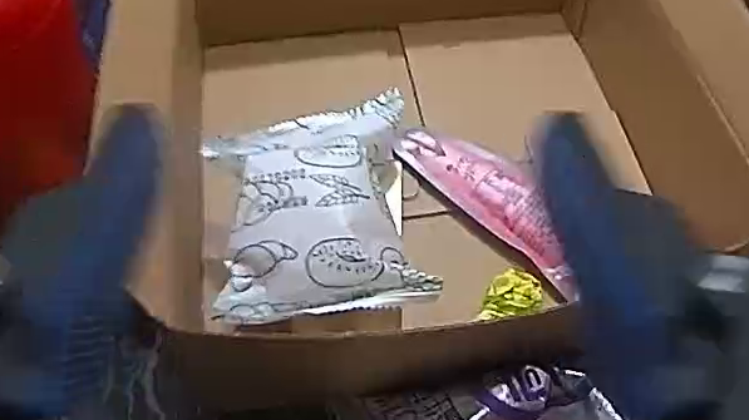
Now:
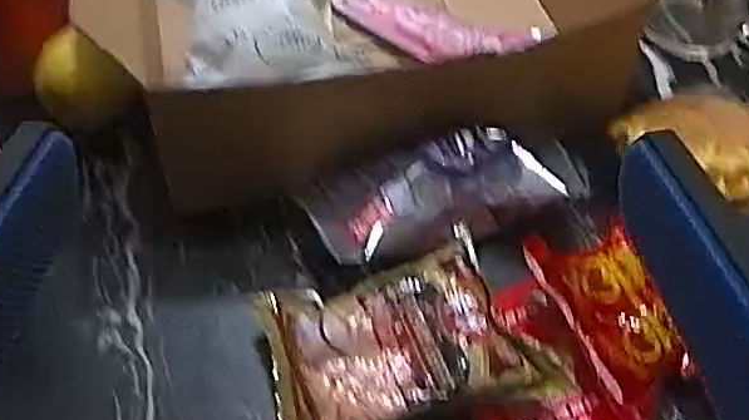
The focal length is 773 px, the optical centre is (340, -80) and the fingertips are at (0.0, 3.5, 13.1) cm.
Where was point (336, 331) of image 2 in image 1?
out of view
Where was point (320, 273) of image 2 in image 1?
out of view
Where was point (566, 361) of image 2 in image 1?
out of view
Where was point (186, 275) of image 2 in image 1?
out of view
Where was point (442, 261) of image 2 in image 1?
out of view
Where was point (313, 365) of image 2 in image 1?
out of view
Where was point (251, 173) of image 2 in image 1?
[292, 391]
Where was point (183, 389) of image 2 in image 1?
out of view
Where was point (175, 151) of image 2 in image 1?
[207, 368]
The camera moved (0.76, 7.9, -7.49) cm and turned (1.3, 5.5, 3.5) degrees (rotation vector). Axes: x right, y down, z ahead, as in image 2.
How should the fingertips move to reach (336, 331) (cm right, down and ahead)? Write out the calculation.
Match in image 1: out of view, so can't triangulate
Depth by eye ≈ 25.9 cm
Right of the camera ≈ -0.1 cm
Down from the camera ≈ 15.3 cm
Offset = (right, down, depth) − fingertips = (-0.1, 15.3, 25.9) − (0.0, 3.5, 13.1) = (-0.1, 11.8, 12.8) cm
Between the fingers? no
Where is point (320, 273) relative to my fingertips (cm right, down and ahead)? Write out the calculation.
Match in image 1: out of view, so can't triangulate
Depth by eye ≈ 31.5 cm
Right of the camera ≈ -0.9 cm
Down from the camera ≈ 15.6 cm
Offset = (right, down, depth) − fingertips = (-0.9, 15.6, 31.5) − (0.0, 3.5, 13.1) = (-0.9, 12.1, 18.4) cm
Between the fingers? no
